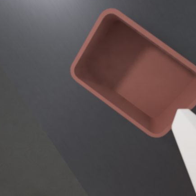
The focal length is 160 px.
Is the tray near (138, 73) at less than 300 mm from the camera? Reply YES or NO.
YES
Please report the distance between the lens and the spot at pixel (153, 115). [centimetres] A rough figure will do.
About 23 cm from the camera.
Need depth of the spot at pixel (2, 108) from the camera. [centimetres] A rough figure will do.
159 cm from the camera.
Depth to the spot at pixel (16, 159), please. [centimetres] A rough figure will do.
About 175 cm from the camera.
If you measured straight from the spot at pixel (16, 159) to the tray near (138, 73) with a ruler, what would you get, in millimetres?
~1912 mm
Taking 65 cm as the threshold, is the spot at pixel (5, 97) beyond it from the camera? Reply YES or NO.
YES
